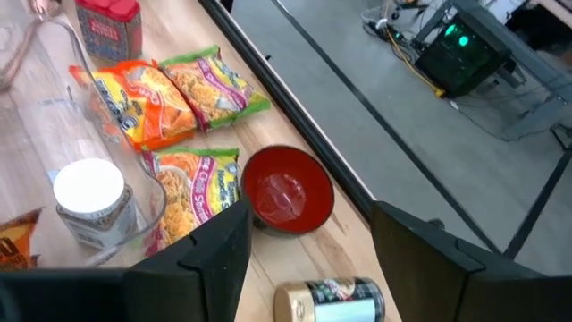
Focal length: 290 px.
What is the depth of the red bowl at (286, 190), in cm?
34.9
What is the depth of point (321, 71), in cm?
211.0
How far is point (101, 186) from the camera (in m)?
0.22
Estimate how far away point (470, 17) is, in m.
2.28
